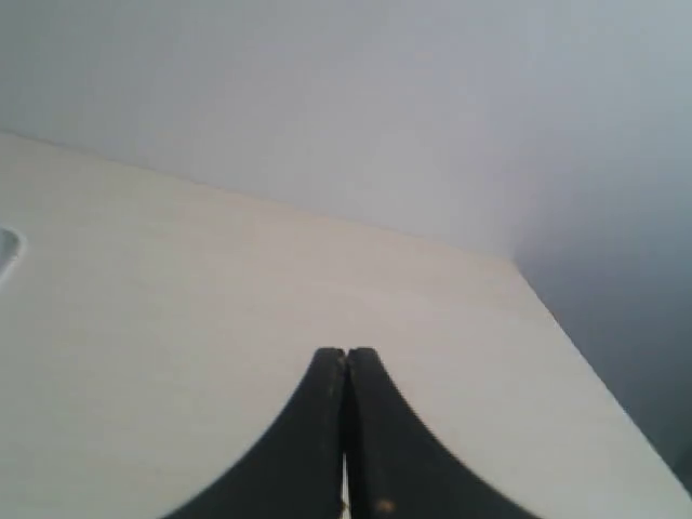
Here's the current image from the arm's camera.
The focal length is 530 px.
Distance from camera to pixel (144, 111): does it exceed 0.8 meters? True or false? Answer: False
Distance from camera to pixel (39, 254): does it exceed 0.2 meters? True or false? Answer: True
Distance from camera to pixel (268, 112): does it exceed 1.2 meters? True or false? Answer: False
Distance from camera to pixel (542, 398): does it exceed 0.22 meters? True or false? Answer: True
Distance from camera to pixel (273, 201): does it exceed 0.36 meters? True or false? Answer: True
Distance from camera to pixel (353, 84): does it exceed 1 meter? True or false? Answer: False
